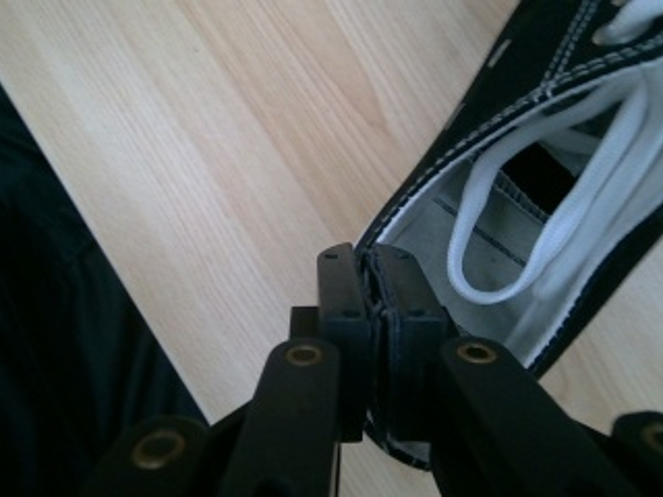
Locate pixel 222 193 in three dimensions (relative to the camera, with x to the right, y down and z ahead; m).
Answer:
(-0.043, -0.022, 0.179)

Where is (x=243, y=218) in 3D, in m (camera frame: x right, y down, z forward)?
(-0.035, -0.012, 0.178)

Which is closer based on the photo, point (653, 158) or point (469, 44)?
point (653, 158)

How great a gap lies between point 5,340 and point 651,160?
0.258 m

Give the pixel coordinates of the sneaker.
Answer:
[552, 197]

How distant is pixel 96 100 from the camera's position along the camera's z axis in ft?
0.610

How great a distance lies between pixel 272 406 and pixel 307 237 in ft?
0.390

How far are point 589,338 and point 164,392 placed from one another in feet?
0.679

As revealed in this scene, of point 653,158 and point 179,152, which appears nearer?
point 653,158

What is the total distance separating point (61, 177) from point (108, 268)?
72 millimetres

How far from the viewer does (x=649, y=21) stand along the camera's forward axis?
0.091 meters

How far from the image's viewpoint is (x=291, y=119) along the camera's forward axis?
177mm

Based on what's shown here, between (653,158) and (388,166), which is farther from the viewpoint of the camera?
(388,166)

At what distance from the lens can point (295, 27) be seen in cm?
17.9

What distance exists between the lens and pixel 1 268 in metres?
0.223

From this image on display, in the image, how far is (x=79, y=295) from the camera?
24.2 cm

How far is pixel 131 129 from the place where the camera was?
0.184m

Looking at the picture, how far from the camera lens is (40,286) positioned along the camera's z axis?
9.16 inches
